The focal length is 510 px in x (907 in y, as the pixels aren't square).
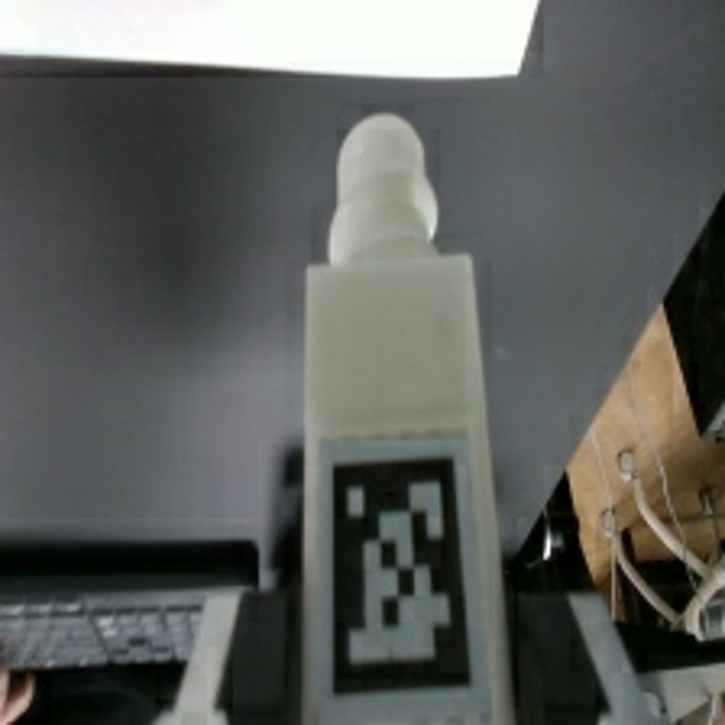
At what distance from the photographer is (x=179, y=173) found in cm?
23.8

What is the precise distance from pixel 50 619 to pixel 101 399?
0.191m

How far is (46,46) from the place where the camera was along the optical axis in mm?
169

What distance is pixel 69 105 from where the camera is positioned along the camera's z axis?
0.215 meters

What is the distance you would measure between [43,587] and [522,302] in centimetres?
39.5

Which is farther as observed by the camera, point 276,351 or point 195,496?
point 195,496

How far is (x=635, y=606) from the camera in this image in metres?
2.270

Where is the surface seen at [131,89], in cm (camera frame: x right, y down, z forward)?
(-9.9, -6.3, 21.4)

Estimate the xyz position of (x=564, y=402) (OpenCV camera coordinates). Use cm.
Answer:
(14.3, 1.9, 37.2)

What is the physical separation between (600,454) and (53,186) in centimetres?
206.8

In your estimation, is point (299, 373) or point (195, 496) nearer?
point (299, 373)

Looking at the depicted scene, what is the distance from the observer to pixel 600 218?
278 millimetres

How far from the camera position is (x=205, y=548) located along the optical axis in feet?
1.448

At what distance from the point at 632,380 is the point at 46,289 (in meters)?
1.830

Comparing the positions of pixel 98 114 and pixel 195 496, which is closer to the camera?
pixel 98 114

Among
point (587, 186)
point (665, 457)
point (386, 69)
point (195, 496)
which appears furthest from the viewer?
point (665, 457)

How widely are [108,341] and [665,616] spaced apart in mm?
2434

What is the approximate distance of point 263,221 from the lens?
257 mm

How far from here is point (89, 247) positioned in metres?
0.255

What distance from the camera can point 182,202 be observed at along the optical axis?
0.808 feet

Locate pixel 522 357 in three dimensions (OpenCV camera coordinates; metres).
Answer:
(0.103, 0.000, 0.339)

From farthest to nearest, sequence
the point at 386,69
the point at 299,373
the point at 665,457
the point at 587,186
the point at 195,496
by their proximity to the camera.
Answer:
the point at 665,457 > the point at 195,496 > the point at 299,373 > the point at 587,186 > the point at 386,69

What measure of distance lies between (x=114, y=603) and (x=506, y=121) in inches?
15.08
